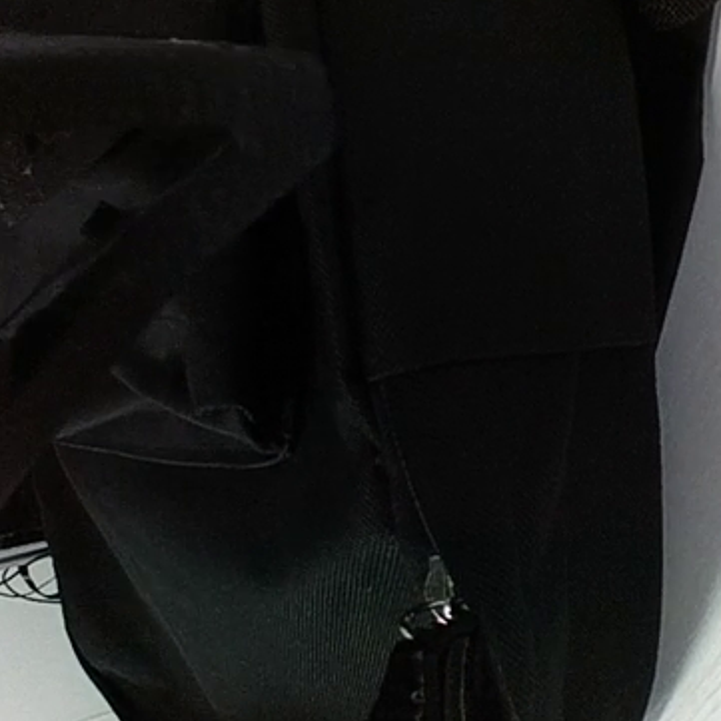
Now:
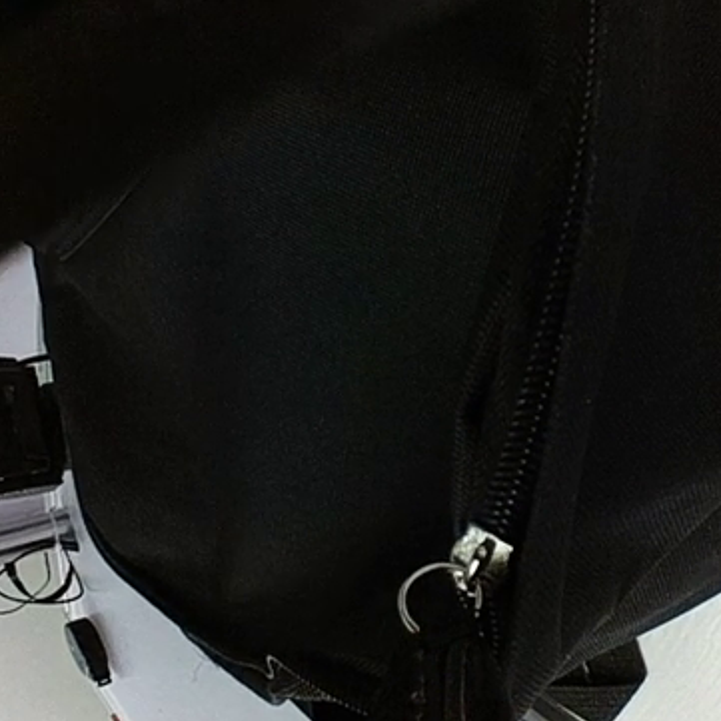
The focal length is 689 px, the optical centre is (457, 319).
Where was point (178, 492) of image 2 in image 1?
[137, 649]
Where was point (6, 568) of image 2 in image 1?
[20, 570]
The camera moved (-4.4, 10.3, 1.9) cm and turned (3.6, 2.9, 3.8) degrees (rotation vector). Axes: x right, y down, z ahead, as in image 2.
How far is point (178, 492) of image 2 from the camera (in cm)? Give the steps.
Match in image 1: (137, 649)
Lens distortion: too large to triangulate
Depth ≈ 20.5 cm
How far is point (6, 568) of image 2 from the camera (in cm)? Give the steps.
Match in image 1: (20, 570)
Lens distortion: too large to triangulate
Depth ≈ 60.1 cm
